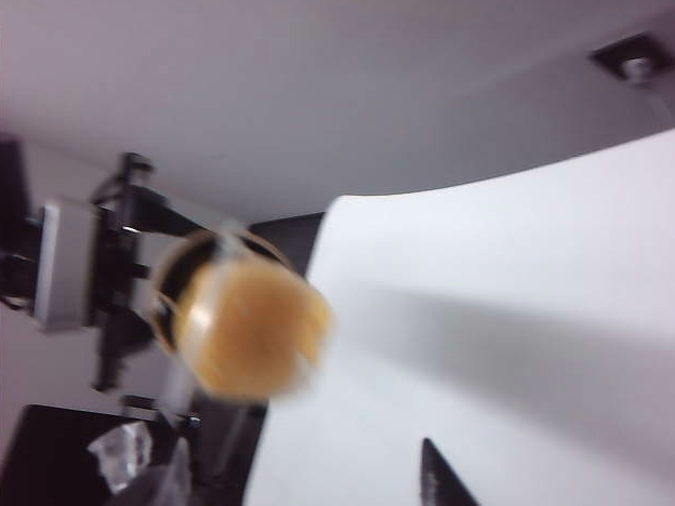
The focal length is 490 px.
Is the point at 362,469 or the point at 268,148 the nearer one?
the point at 362,469

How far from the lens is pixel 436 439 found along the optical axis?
382 millimetres

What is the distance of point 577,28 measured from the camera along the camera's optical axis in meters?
0.728

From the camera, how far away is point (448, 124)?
1.151 meters

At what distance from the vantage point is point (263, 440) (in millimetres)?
676

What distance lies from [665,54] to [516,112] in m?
0.315

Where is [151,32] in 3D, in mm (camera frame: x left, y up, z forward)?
(430, 510, 1155)

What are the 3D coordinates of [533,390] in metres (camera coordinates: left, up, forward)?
(-0.127, -0.090, 0.318)

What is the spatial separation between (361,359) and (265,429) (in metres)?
0.241

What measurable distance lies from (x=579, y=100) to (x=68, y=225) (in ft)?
2.919

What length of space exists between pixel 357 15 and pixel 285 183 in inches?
52.87

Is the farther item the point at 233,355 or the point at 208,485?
the point at 208,485

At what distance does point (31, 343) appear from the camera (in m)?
2.463

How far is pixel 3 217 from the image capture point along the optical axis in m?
0.345

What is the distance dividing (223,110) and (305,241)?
1.304 m

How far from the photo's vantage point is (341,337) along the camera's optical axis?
0.574 metres

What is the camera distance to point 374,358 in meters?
0.497

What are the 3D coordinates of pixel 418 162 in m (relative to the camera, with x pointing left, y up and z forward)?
(-0.237, 0.266, 1.441)

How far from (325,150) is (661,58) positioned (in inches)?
39.75

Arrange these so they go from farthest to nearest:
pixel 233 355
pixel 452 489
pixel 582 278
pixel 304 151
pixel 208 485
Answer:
1. pixel 208 485
2. pixel 304 151
3. pixel 582 278
4. pixel 233 355
5. pixel 452 489

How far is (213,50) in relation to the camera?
114.9cm

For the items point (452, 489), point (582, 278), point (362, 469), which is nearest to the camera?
point (452, 489)

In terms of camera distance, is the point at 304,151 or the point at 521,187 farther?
the point at 304,151
